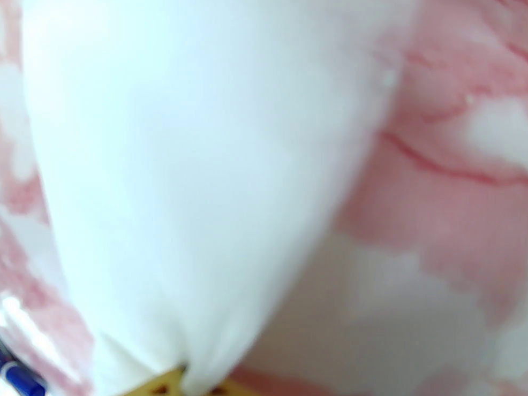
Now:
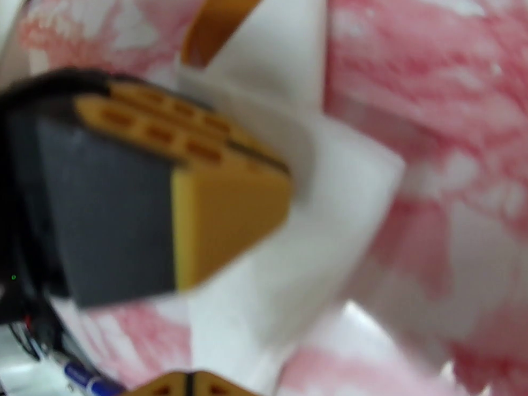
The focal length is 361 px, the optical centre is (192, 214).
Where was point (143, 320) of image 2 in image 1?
[46, 306]
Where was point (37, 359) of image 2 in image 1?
out of view
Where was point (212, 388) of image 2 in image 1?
on the gripper
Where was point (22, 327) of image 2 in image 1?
out of view
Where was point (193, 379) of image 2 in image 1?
on the gripper
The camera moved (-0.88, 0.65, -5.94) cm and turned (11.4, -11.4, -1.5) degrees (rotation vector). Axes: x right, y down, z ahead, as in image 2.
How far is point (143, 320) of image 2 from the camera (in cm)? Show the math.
In image 1: (46, 306)
Lens distortion: too large to triangulate
Estimated depth: about 20.8 cm
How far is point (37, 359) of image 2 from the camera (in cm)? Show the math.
In image 1: out of view, so can't triangulate
Estimated depth: about 40.3 cm
